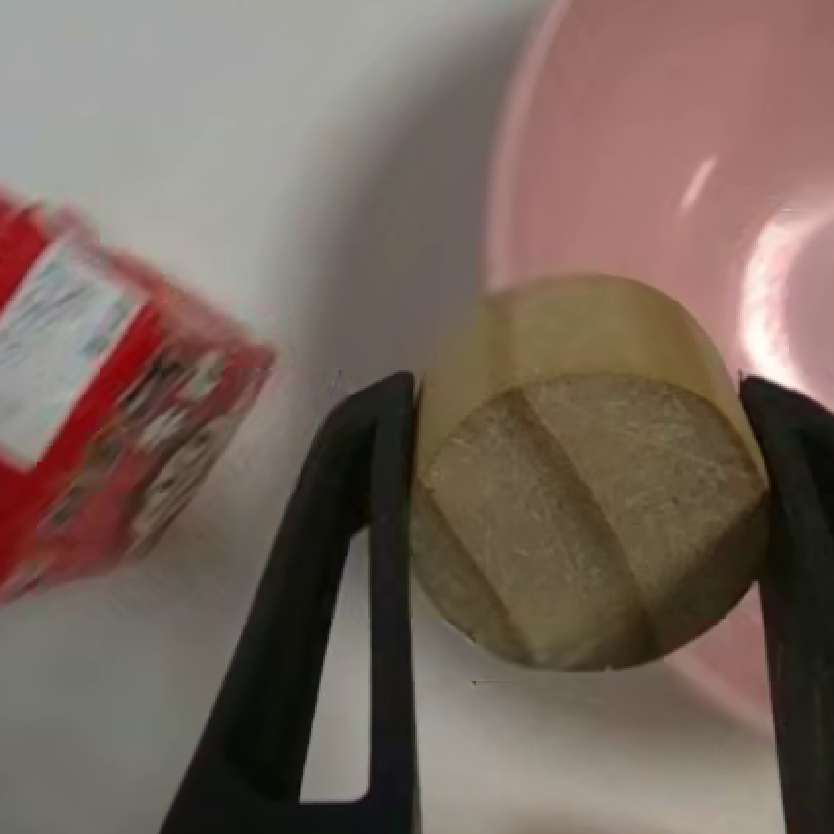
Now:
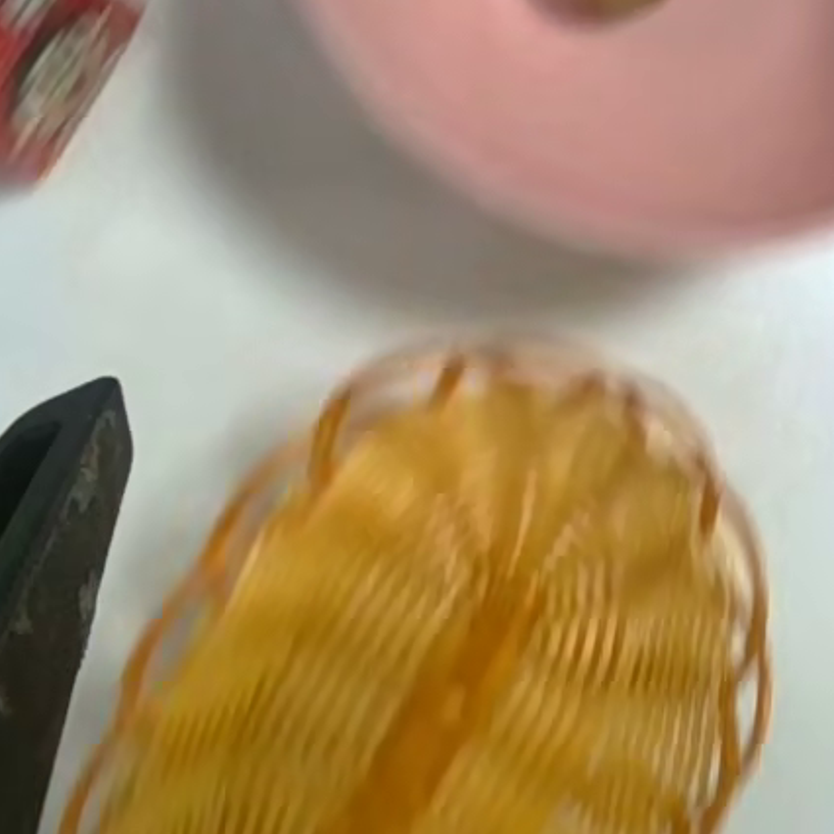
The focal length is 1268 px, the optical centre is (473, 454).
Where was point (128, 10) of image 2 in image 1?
[260, 376]
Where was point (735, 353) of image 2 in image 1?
out of view
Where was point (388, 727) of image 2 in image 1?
out of view
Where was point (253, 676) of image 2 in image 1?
out of view
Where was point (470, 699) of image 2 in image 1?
out of view
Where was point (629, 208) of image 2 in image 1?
out of view
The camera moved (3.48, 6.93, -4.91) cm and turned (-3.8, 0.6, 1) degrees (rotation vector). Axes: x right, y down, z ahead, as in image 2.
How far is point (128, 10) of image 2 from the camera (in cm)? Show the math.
In image 1: (260, 376)
Lens distortion: small
With the camera's turn undone = (260, 376) rotated by (3.8, -0.6, -1) degrees = (243, 295)
Parallax in y = 295 − 10 = 285 px
Pixels from centre = 295 − 454 = -159 px
Depth = (focal length × move down − pixels from centre × move ahead) / parallax = (1268 × 6.93 − (-159) × (-4.91)) / 285 = (8787.24 − 780.69) / 285 = 8006.55 / 285 = 28.1 cm
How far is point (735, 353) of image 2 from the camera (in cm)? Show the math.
In image 1: out of view, so can't triangulate
Depth ≈ 29.6 cm
